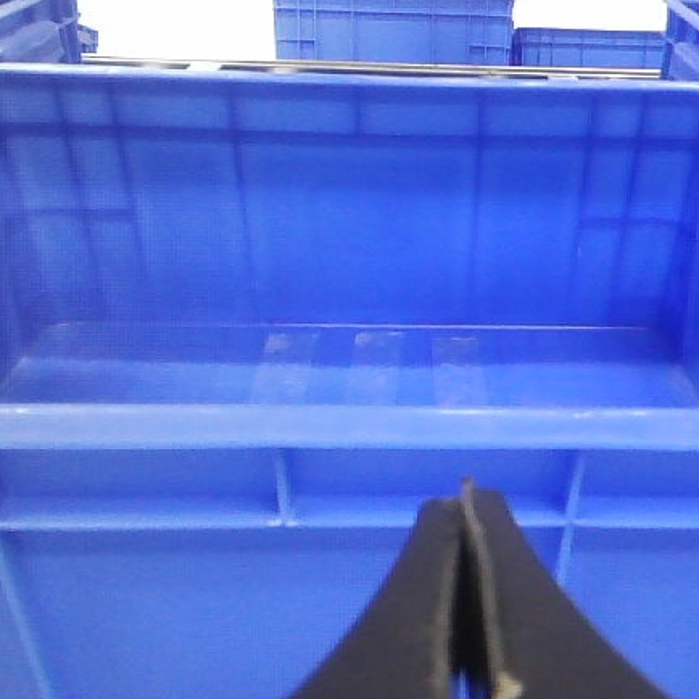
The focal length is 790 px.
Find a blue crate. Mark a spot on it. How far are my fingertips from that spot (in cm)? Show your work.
Where the fingertips would meet: at (468, 555), depth ≈ 11.7 cm
Blue crate: at (318, 24), depth ≈ 138.7 cm
Forward = object depth − fingertip depth = 138.7 − 11.7 = 127.0 cm
Right of the fingertips ≈ -22.9 cm
Down from the fingertips ≈ -57.5 cm
Distance = √(forward² + right² + down²) = √(127.0² + (-22.9)² + (-57.5)²) = 141.3 cm
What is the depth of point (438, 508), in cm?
10.7
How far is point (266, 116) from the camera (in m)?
0.439
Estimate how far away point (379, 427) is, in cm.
17.6
